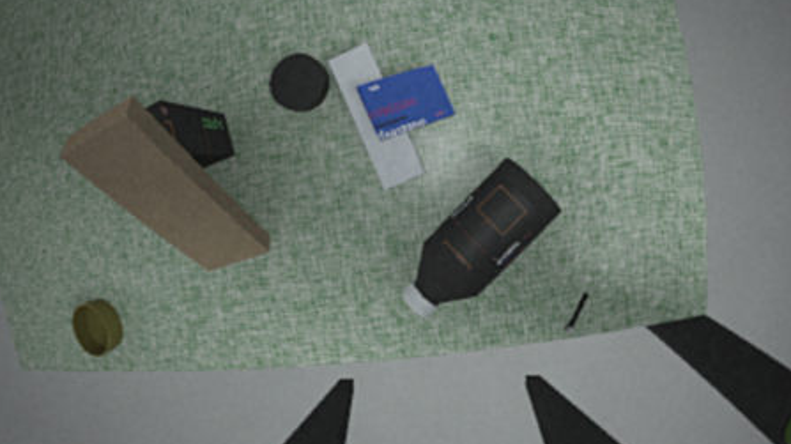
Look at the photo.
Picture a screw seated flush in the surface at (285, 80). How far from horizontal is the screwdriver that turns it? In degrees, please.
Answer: 90°
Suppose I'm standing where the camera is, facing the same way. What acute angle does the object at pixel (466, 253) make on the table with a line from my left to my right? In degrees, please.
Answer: 47°
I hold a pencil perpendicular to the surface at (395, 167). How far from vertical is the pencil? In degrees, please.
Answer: 0°
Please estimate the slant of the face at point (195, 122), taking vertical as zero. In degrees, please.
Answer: 0°
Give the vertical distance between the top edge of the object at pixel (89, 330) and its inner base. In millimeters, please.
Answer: 24 mm
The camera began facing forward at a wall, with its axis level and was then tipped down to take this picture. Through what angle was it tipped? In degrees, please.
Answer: 80°
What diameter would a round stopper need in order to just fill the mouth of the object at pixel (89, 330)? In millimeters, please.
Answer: 60 mm
